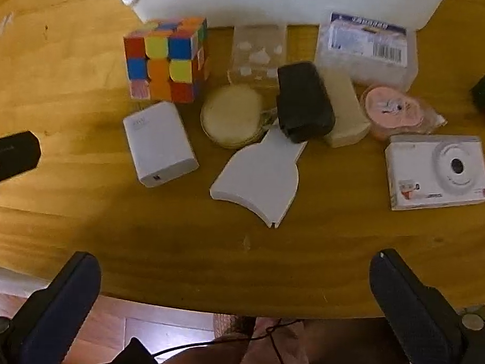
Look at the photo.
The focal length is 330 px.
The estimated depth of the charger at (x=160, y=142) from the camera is 9.5 in.
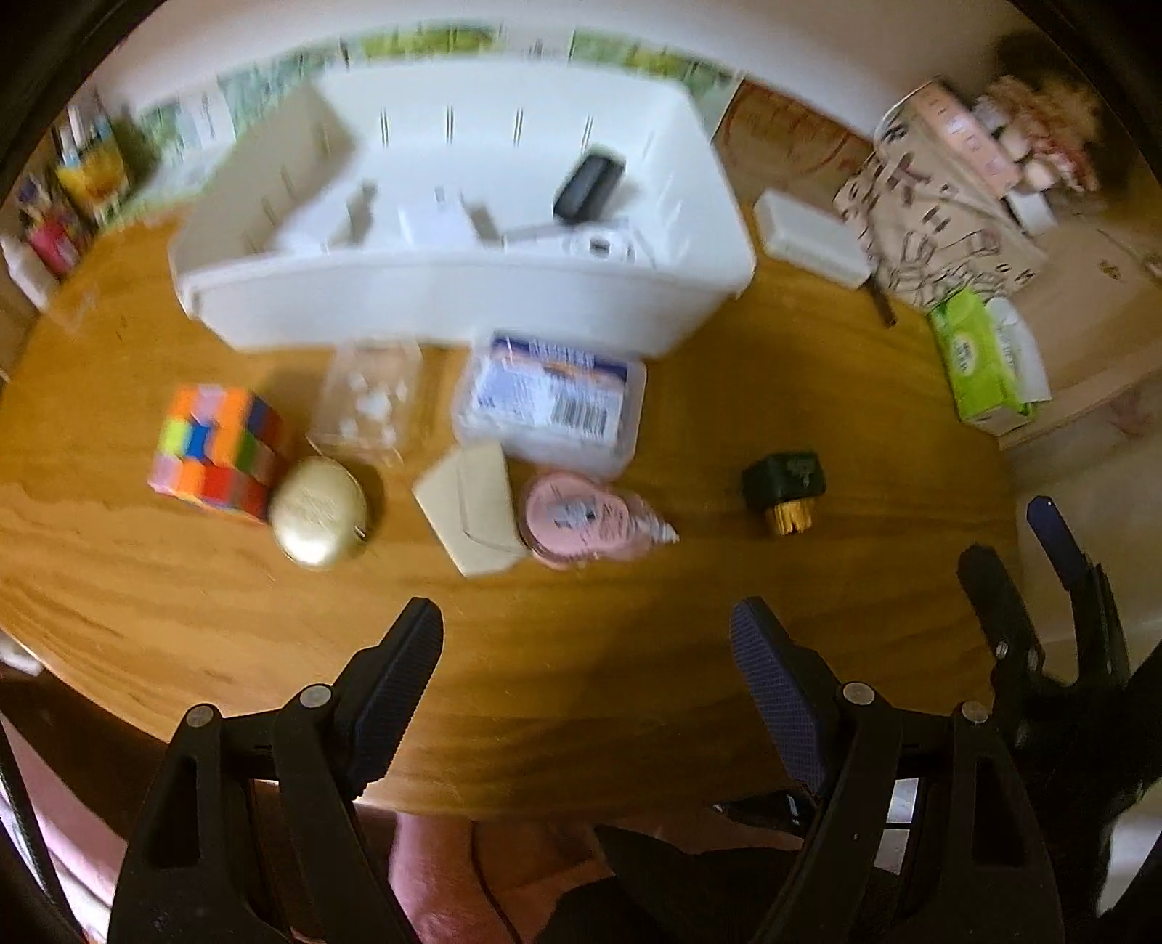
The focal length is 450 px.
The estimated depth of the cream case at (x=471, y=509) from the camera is 7.6 in.
